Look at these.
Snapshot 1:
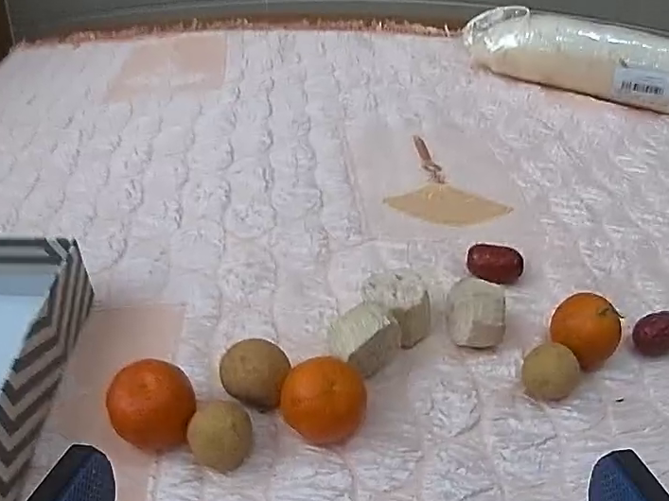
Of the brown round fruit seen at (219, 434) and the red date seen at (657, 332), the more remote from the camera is the red date.
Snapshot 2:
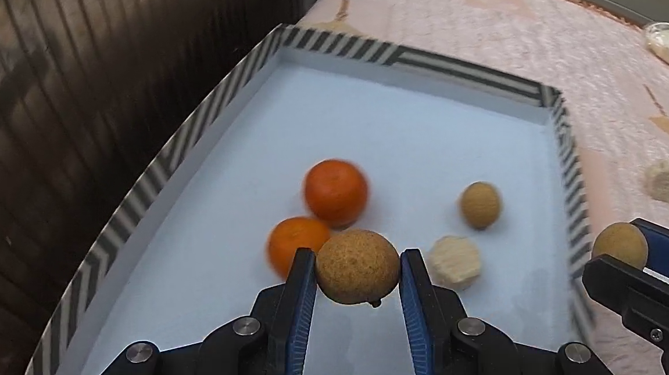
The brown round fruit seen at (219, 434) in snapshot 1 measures 24 millimetres across.
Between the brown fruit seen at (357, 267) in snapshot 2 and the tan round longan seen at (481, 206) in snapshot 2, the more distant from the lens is the tan round longan.
